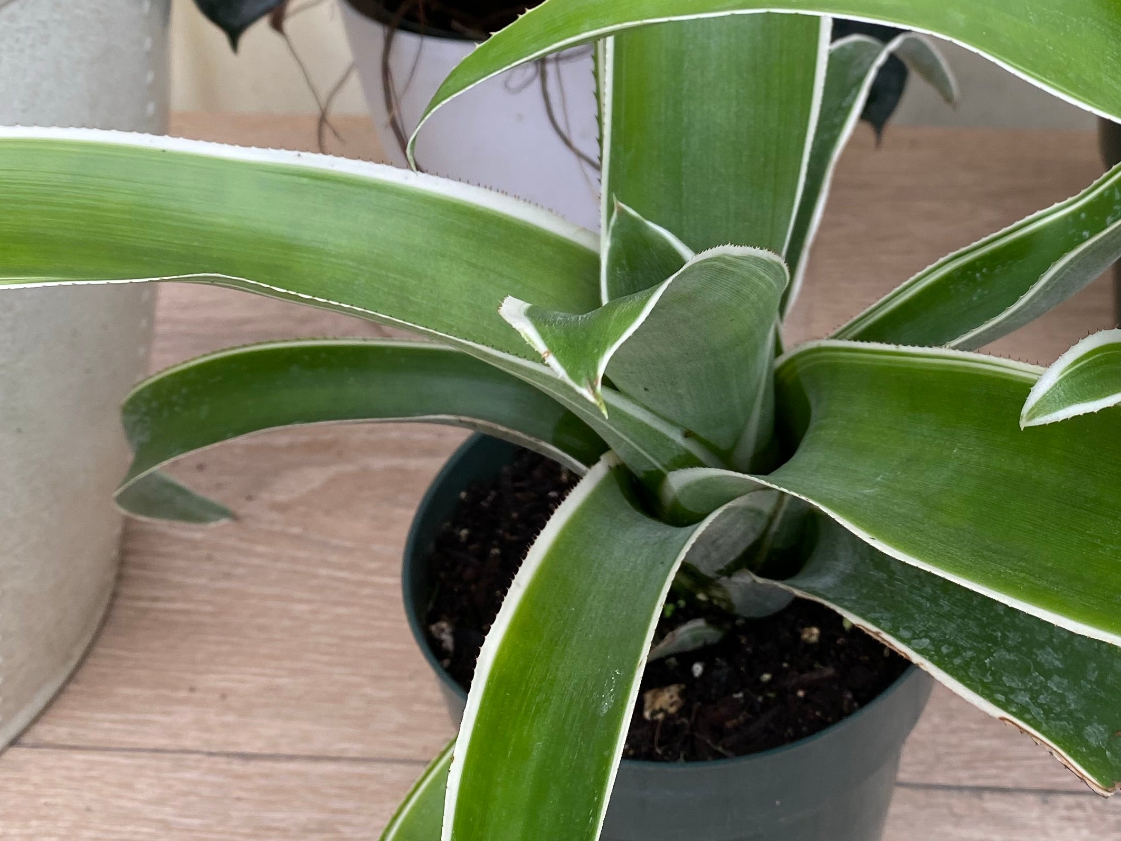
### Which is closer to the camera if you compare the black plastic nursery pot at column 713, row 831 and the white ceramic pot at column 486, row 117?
the black plastic nursery pot

